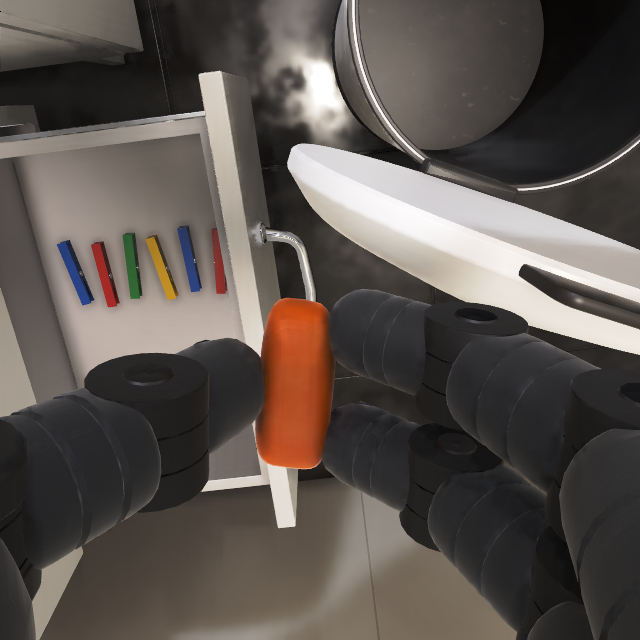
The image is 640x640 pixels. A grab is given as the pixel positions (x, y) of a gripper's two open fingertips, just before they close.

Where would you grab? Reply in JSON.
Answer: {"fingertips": [[119, 265], [148, 264]]}

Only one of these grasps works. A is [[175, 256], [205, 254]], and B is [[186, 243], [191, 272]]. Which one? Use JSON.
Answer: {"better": "A", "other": "too_narrow"}

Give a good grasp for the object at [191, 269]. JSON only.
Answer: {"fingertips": [[176, 260], [205, 255]]}

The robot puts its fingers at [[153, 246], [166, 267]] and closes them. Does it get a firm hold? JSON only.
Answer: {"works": false, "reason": "too_narrow"}

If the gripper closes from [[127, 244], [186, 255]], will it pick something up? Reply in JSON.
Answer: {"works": false, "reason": "blocked"}

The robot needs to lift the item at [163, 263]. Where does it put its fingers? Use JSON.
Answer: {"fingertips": [[149, 270], [178, 263]]}

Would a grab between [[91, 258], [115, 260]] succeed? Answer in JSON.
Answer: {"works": true}

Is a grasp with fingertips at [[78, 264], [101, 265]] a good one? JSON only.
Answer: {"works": false, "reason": "finger_hits_object"}

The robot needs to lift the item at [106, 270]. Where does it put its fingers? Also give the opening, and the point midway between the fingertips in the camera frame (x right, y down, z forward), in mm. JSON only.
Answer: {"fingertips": [[92, 275], [121, 271]], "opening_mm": 33, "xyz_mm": [-238, -52, 682]}

